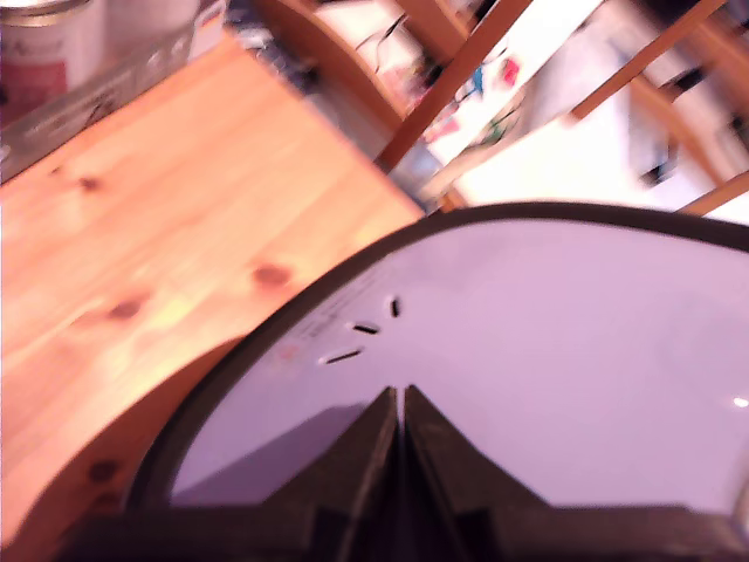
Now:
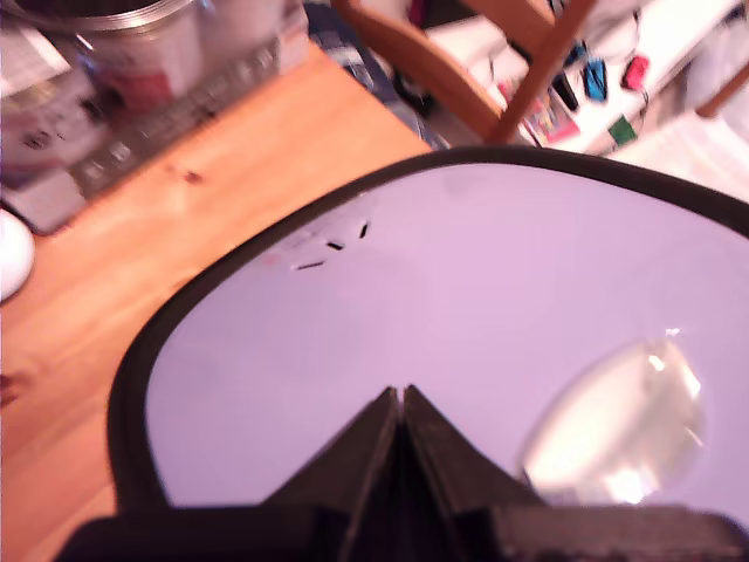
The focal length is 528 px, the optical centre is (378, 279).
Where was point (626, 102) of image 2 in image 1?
[502, 100]
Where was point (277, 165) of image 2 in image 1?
[193, 172]
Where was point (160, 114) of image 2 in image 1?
[51, 108]
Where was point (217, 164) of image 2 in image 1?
[118, 168]
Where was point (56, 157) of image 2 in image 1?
out of view
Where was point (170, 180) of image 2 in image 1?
[59, 187]
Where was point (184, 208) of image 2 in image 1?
[80, 223]
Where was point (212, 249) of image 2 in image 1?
[121, 275]
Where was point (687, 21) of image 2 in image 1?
[550, 26]
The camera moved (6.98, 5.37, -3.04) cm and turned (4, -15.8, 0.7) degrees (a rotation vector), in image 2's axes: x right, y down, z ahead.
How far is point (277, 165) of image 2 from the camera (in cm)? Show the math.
Match in image 1: (193, 172)
Lens distortion: small
With the camera's turn undone = (193, 172) rotated by (-4, 15.8, -0.7) degrees = (346, 216)
Parallax in x = 346 - 277 = 69 px
Pixels from centre = 346 - 378 = -32 px
Depth = (focal length · move right - pixels from centre · move ahead) / parallax = (528 · 6.98 - (-32) · (-3.04)) / 69 = (3685.44 - 97.28) / 69 = 3588.16 / 69 = 52.0 cm
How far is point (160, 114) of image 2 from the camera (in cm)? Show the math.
Match in image 1: (51, 108)
Lens distortion: small
With the camera's turn undone = (51, 108) rotated by (-4, 15.8, -0.7) degrees = (229, 168)
Parallax in x = 229 - 160 = 69 px
Pixels from centre = 229 - 378 = -149 px
Depth = (focal length · move right - pixels from centre · move ahead) / parallax = (528 · 6.98 - (-149) · (-3.04)) / 69 = (3685.44 - 452.96) / 69 = 3232.48 / 69 = 46.8 cm
